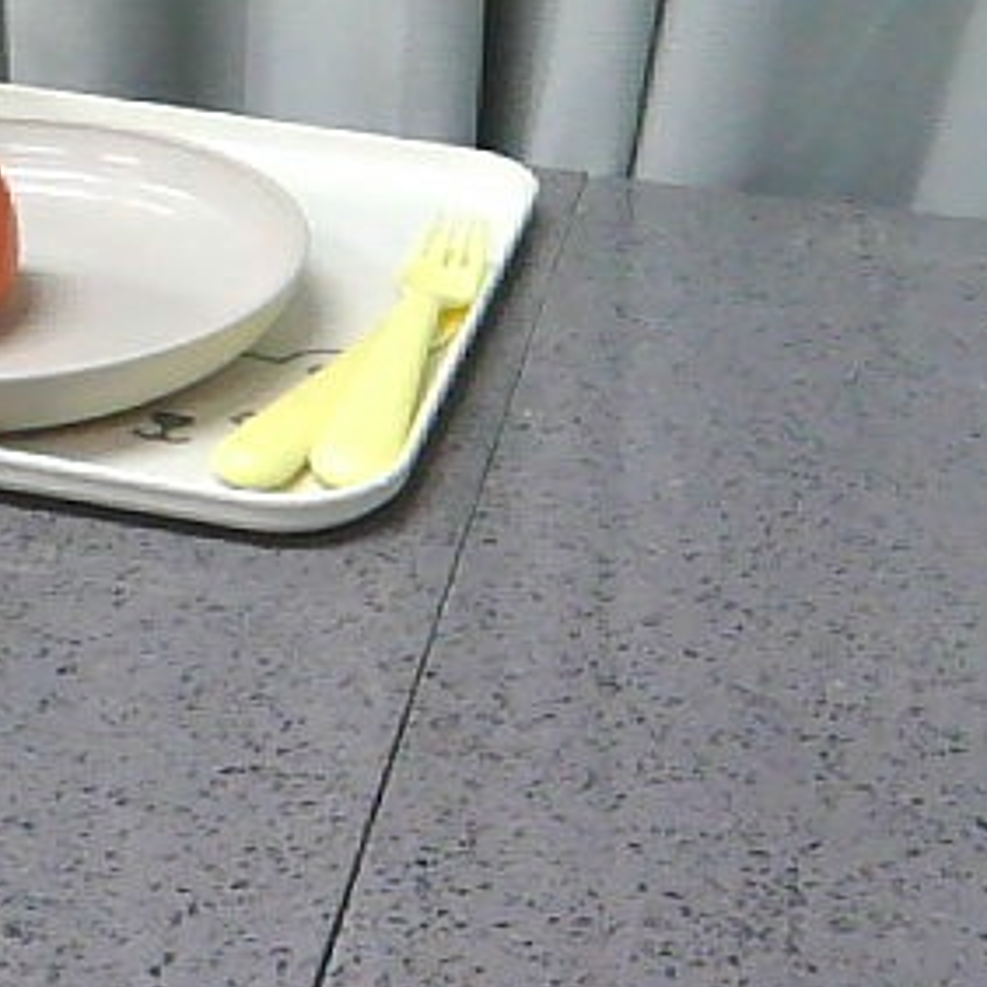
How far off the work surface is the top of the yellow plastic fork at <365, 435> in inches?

0.7 in

